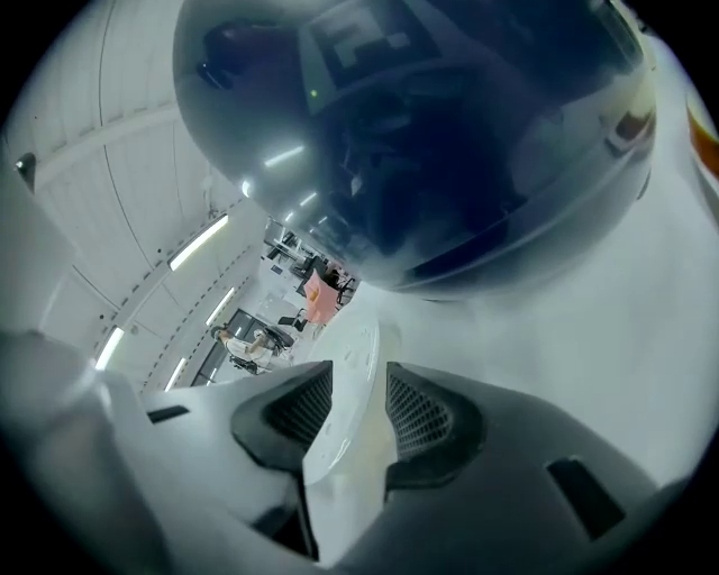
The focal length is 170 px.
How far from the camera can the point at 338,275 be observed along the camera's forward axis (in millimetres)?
3199

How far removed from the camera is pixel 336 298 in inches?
108.79

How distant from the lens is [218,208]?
2.241 metres

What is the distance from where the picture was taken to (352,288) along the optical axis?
3232 millimetres

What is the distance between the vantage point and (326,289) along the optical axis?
270.9cm

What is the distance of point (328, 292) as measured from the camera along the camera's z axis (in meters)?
2.704

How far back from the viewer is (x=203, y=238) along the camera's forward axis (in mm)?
1873

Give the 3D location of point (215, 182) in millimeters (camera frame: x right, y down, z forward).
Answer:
(-2099, -1447, 1831)

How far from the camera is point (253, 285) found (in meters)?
5.039

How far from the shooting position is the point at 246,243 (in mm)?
3956

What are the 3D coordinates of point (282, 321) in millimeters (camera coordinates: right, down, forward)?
(-1765, 949, 3700)
